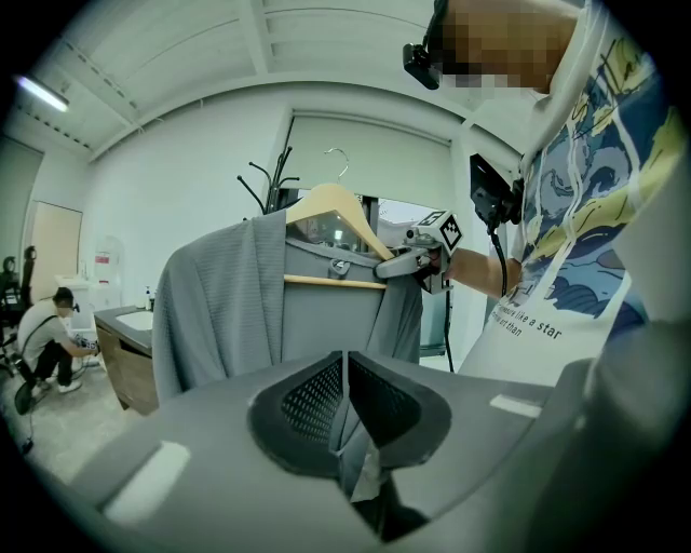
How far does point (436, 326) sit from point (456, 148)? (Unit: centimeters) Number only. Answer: 180.3
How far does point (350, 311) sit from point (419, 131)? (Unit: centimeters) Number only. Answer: 185.5
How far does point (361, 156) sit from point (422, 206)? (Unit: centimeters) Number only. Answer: 68.1
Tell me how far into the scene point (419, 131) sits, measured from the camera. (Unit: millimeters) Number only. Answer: 1189
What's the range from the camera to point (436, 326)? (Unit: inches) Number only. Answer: 59.1
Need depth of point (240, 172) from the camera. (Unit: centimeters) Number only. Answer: 91.2
